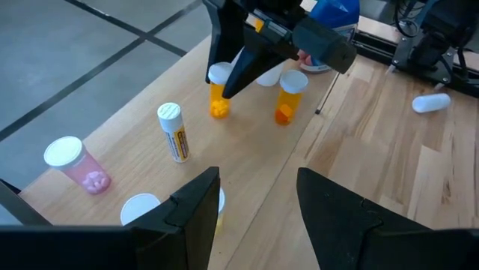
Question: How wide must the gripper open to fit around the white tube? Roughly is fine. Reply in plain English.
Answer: Around 17 millimetres across.

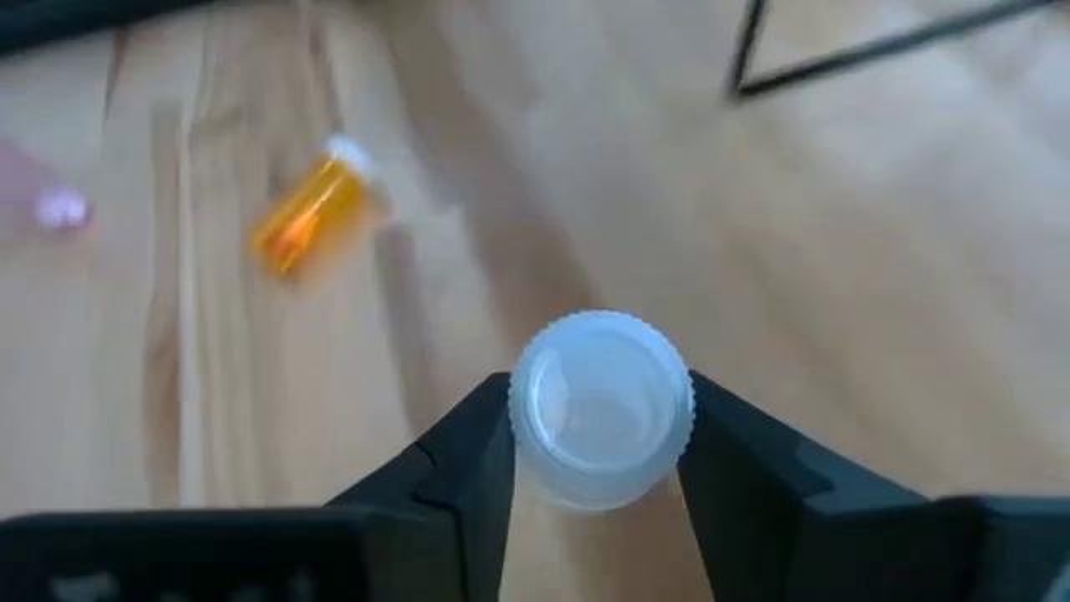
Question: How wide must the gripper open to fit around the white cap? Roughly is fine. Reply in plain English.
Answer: Around 31 millimetres across.

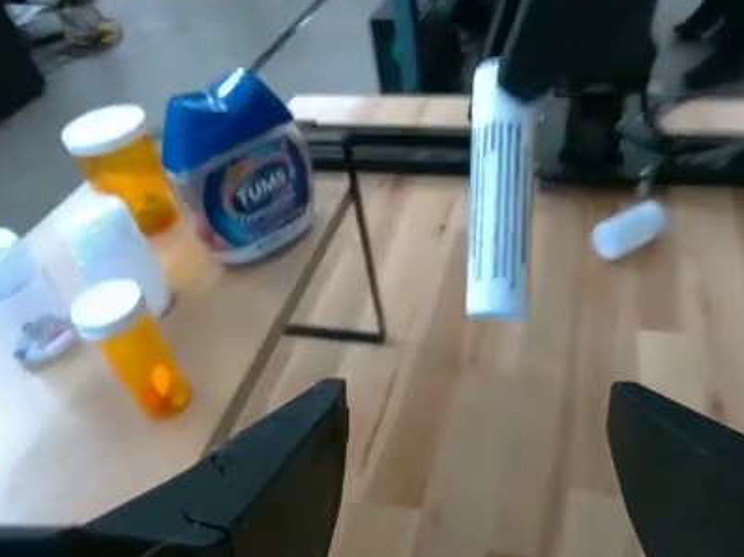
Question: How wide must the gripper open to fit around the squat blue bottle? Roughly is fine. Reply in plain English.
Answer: Around 68 millimetres across.

